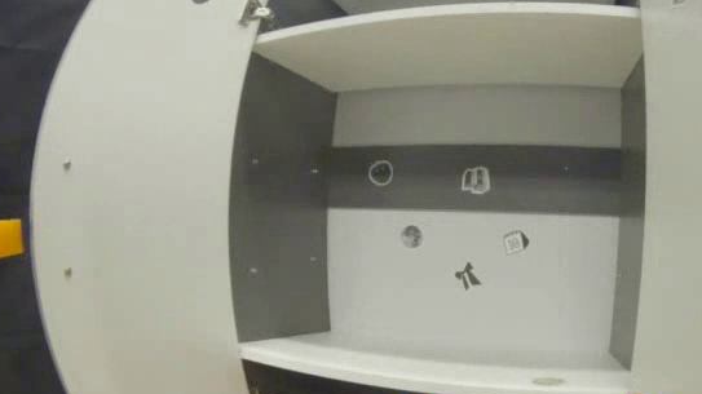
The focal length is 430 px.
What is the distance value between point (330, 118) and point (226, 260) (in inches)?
13.86

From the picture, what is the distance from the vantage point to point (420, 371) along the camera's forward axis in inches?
17.57

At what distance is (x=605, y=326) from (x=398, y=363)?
1.098ft

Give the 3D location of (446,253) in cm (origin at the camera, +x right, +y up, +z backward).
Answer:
(15.3, -10.4, -65.0)

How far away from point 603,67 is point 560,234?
29.2 centimetres

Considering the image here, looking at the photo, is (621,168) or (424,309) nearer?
(621,168)

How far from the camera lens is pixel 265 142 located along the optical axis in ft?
1.923

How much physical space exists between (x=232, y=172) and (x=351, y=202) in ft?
0.849

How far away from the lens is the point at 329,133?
0.737 m

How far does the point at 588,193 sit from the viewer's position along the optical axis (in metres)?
0.541

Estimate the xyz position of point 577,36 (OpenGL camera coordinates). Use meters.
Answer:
(0.232, 0.217, -0.388)

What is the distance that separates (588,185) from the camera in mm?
541

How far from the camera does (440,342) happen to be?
2.139ft

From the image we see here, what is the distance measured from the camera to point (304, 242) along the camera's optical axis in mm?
678

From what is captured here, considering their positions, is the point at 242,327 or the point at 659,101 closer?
the point at 659,101

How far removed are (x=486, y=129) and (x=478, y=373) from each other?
16.22 inches

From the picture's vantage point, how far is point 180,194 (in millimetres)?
458

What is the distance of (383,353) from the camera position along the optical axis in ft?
1.816

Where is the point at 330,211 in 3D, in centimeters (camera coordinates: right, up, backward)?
(-3.8, -2.8, -74.8)

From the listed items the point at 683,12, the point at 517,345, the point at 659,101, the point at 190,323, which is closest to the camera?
the point at 683,12

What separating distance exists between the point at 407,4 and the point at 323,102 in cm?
23.4

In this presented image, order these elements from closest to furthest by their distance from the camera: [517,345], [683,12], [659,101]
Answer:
[683,12]
[659,101]
[517,345]

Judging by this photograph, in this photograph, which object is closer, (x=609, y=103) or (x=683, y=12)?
(x=683, y=12)
